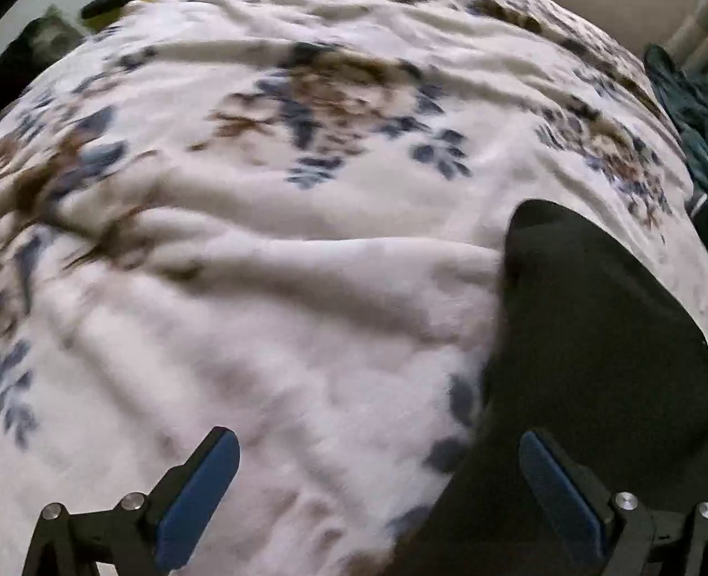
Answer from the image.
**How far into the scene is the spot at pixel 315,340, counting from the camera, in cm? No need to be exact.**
15 centimetres.

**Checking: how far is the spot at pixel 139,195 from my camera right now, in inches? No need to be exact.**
7 inches.

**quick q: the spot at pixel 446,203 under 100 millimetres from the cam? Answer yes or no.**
No.

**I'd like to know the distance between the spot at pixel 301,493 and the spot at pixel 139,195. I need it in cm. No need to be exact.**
18 centimetres.

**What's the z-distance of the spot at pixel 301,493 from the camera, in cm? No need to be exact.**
12 centimetres.

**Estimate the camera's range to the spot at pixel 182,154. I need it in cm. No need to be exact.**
18 centimetres.

